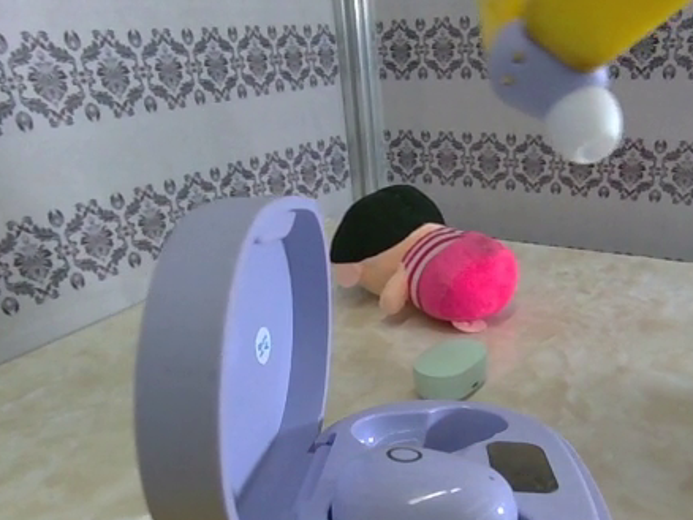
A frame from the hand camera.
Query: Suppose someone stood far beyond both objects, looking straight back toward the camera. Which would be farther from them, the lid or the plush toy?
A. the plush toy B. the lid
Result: B
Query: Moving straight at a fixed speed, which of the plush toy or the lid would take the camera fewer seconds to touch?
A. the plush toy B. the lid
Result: B
